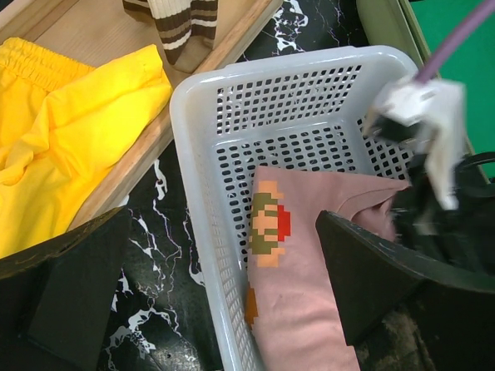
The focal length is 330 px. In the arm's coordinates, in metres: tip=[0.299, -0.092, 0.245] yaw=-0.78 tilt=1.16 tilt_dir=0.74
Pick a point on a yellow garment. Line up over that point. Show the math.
Yellow garment: at (50, 121)
Where the gripper would land: (211, 241)
Error right in the picture ≈ -0.156 m
Error up in the picture ≈ 0.113 m
Picture right, in the arm's axes = (cos(yaw), sin(yaw)) = (cos(-0.78), sin(-0.78)) = (0.711, -0.703)
Picture up, in the arm's axes = (-sin(yaw), cos(yaw)) = (0.703, 0.711)
Move = error right × picture right + error up × picture up = -0.156 × (0.711, -0.703) + 0.113 × (0.703, 0.711) = (-0.031, 0.190) m
Target = tip + move = (0.299, -0.092) + (-0.031, 0.190) = (0.268, 0.098) m
Length of the move = √((-0.031)² + 0.190²) = 0.193 m
Lined up to begin with (within 0.02 m)? 0.193 ≥ 0.02, so no
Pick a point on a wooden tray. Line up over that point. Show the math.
Wooden tray: at (71, 12)
Where the gripper would land: (211, 241)
Error right in the picture ≈ -0.189 m
Error up in the picture ≈ 0.302 m
Picture right, in the arm's axes = (cos(yaw), sin(yaw)) = (cos(-0.78), sin(-0.78)) = (0.711, -0.703)
Picture up, in the arm's axes = (-sin(yaw), cos(yaw)) = (0.703, 0.711)
Move = error right × picture right + error up × picture up = -0.189 × (0.711, -0.703) + 0.302 × (0.703, 0.711) = (0.078, 0.348) m
Target = tip + move = (0.299, -0.092) + (0.078, 0.348) = (0.377, 0.256) m
Length of the move = √(0.078² + 0.348²) = 0.357 m
Lined up to begin with (within 0.02 m)? 0.357 ≥ 0.02, so no
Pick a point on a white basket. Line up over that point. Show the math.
White basket: at (290, 112)
Where the gripper would land: (211, 241)
Error right in the picture ≈ 0.096 m
Error up in the picture ≈ 0.161 m
Picture right, in the arm's axes = (cos(yaw), sin(yaw)) = (cos(-0.78), sin(-0.78)) = (0.711, -0.703)
Picture up, in the arm's axes = (-sin(yaw), cos(yaw)) = (0.703, 0.711)
Move = error right × picture right + error up × picture up = 0.096 × (0.711, -0.703) + 0.161 × (0.703, 0.711) = (0.181, 0.047) m
Target = tip + move = (0.299, -0.092) + (0.181, 0.047) = (0.480, -0.045) m
Length of the move = √(0.181² + 0.047²) = 0.187 m
Lined up to begin with (within 0.02 m)? 0.187 ≥ 0.02, so no
